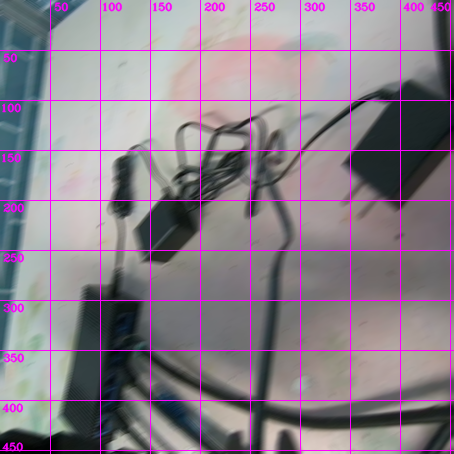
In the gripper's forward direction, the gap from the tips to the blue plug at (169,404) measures 13 centimeters.
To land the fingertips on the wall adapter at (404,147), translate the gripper 8 centimeters to the right, 7 centimeters up and 10 centimeters forward.
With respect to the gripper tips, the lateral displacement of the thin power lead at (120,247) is 14 centimeters to the left.
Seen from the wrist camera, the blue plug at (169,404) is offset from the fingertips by 7 centimeters to the left.
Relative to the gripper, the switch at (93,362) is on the left.
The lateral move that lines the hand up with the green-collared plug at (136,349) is 11 centimeters to the left.
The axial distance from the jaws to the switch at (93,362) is 18 centimeters.
